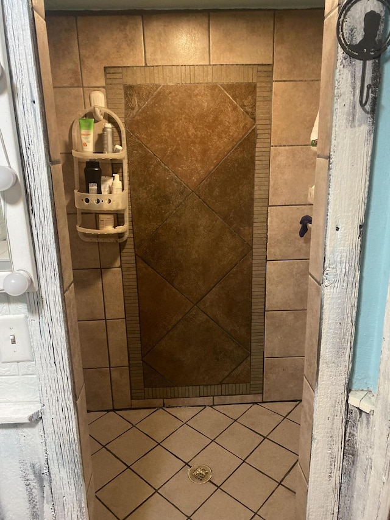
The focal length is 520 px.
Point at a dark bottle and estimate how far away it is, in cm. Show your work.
Location: (92, 177)
Opposite edges: (92, 161), (94, 192)
Apparent span = sqrt((94 - 92)^2 + (192 - 161)^2) = 31 px
Physical span ≈ 14.6 cm
Depth = focal length * physical span / apparent span = 520 * 14.6 / 31 = 244.9 cm
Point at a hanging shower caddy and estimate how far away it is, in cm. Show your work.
Location: (100, 198)
Opposite edges: (94, 105), (106, 241)
Apparent span = sqrt((106 - 94)^2 + (241 - 105)^2) = 137 px
Physical span ≈ 62.8 cm
Depth = focal length * physical span / apparent span = 520 * 62.8 / 137 = 238.4 cm
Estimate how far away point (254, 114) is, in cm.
247.7
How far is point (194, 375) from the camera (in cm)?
283.2
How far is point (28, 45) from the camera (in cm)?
138.4
